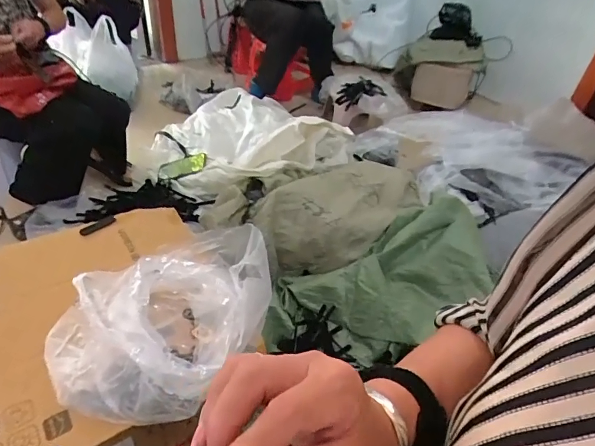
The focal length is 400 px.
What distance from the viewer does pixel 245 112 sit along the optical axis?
1.418 meters

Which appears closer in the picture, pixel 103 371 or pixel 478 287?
pixel 103 371

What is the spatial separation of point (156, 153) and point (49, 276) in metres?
0.739

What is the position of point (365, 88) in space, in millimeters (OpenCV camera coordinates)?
(286, -564, 1675)

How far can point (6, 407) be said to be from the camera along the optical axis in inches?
18.42

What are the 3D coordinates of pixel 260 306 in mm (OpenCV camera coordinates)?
(-54, 120, 574)

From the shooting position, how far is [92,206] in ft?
3.754

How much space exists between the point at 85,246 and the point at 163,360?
29.6 cm

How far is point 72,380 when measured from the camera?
48.6cm

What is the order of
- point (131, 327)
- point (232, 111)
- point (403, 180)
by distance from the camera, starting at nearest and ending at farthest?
1. point (131, 327)
2. point (403, 180)
3. point (232, 111)

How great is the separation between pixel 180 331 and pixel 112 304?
10.1 centimetres

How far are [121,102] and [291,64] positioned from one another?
111.0cm

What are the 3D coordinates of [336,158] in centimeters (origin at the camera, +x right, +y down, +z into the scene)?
(12.0, -20.1, 124.1)

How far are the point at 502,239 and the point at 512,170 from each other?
0.291 m

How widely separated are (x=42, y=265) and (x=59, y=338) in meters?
0.144

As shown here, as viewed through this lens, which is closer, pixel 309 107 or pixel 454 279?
pixel 454 279

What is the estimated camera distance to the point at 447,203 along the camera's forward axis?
869 mm

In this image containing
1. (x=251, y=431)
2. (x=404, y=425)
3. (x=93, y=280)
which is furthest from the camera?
(x=93, y=280)

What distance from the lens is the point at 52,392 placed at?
49.0 centimetres

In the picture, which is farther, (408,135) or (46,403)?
(408,135)

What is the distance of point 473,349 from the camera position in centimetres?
32.8

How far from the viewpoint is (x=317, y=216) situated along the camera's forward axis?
0.938 metres

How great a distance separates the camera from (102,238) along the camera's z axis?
66.2cm
